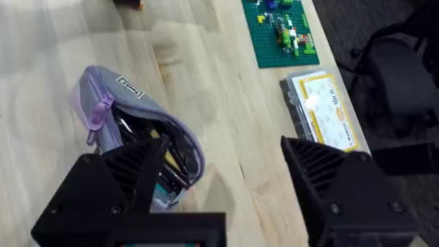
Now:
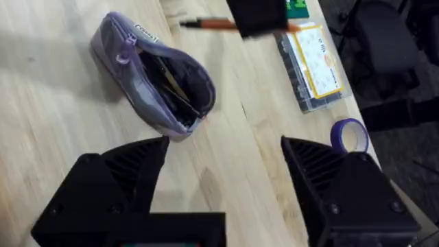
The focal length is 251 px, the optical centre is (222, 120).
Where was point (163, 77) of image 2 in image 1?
[148, 136]
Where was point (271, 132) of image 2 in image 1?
[274, 197]
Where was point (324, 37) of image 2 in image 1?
[335, 87]
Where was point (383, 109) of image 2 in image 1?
[400, 152]
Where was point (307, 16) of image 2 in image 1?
[317, 63]
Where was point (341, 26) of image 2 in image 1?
[354, 62]
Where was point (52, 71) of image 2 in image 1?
[20, 129]
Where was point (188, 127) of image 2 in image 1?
[173, 197]
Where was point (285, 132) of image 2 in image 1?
[290, 197]
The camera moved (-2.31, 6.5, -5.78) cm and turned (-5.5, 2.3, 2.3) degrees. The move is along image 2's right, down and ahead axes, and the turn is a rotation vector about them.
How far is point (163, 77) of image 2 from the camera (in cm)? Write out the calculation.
Same point in image 1: (148, 136)
Lens distortion: small
With the camera's turn undone = (148, 136) rotated by (5.5, -2.3, -2.3) degrees = (137, 115)
Parallax in y = 115 - 77 = 38 px
Pixels from centre = 115 - 120 = -5 px
Depth = (focal length * move down - pixels from centre * move ahead) / parallax = (251 * 6.5 - (-5) * (-5.78)) / 38 = (1631.5 - 28.9) / 38 = 1602.6 / 38 = 42.2 cm
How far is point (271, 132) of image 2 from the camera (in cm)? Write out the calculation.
Same point in image 1: (274, 197)
Lens distortion: small
With the camera's turn undone = (274, 197) rotated by (5.5, -2.3, -2.3) degrees = (265, 169)
Parallax in y = 169 - 132 = 37 px
Pixels from centre = 169 - 120 = 49 px
Depth = (focal length * move down - pixels from centre * move ahead) / parallax = (251 * 6.5 - 49 * (-5.78)) / 37 = (1631.5 - (-283.22)) / 37 = 1914.72 / 37 = 51.7 cm
